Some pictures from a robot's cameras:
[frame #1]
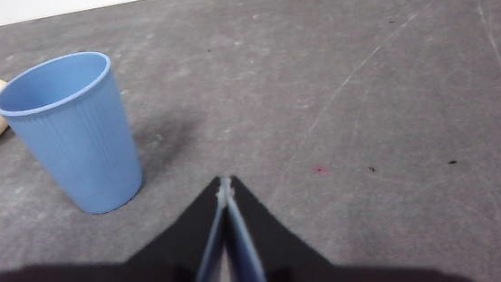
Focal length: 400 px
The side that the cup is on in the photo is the left.
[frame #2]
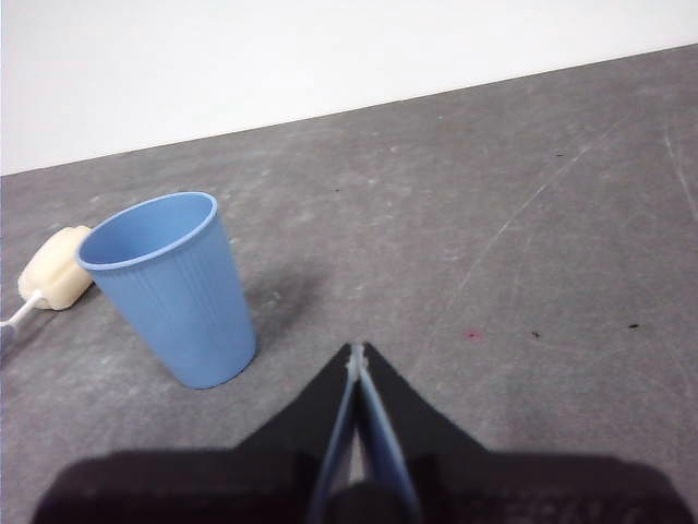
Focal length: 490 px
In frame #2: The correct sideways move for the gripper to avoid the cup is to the right.
